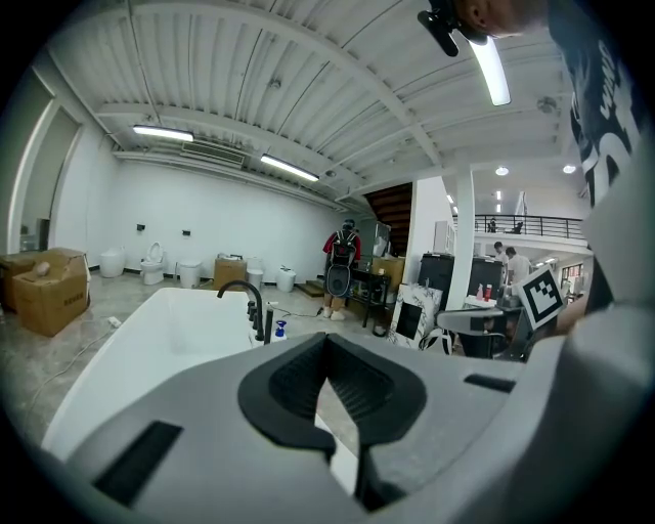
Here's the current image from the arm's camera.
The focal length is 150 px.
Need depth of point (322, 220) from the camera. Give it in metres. 4.77
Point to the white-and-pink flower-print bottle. Not in this picture
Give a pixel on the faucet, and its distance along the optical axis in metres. (259, 309), 0.65 m
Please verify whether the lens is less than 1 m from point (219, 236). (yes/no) No
